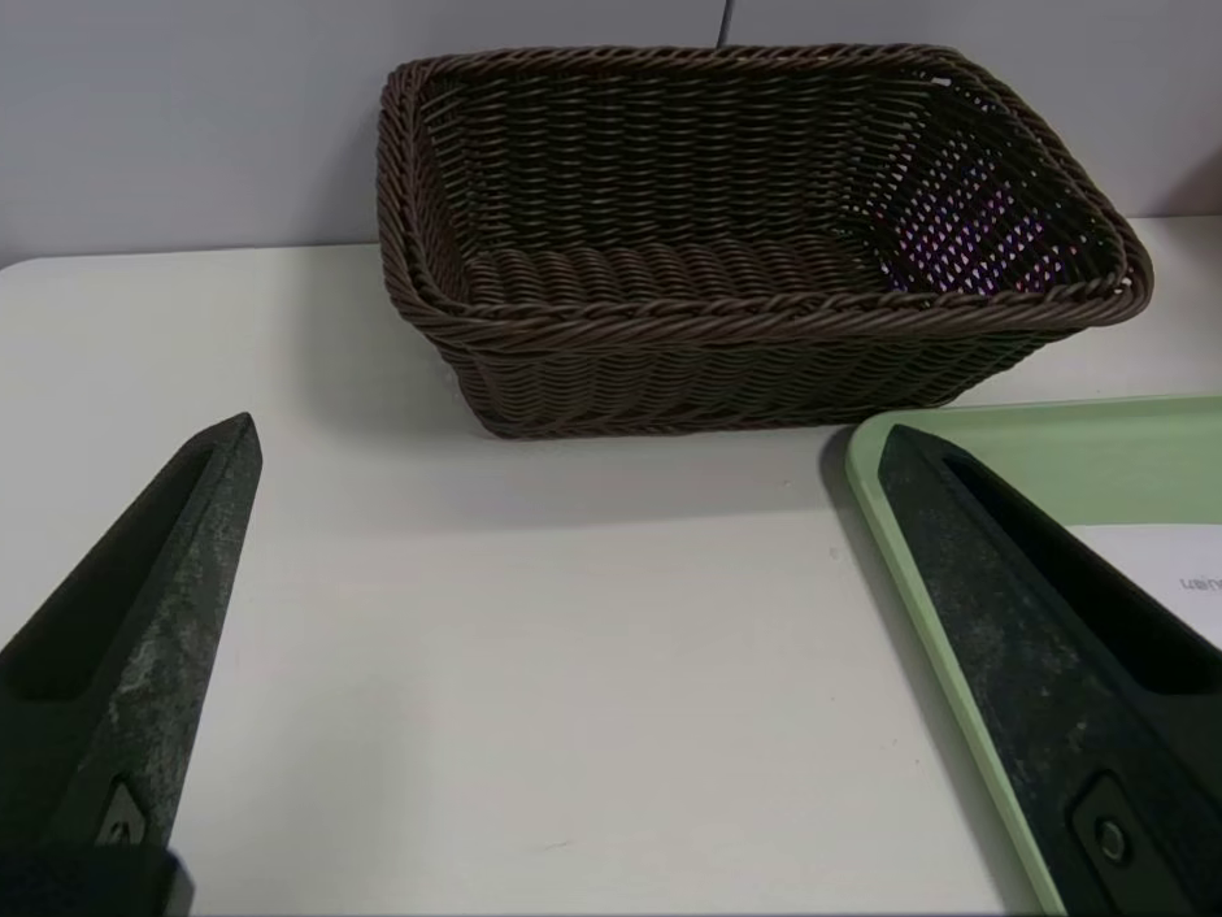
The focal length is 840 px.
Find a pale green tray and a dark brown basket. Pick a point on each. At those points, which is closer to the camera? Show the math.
Pale green tray: at (1182, 459), depth ≈ 38.2 cm
Dark brown basket: at (726, 238), depth ≈ 47.1 cm
Compare the depths: 38.2 < 47.1
Answer: pale green tray
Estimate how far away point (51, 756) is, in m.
0.067
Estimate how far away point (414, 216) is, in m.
0.330
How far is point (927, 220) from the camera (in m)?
0.426
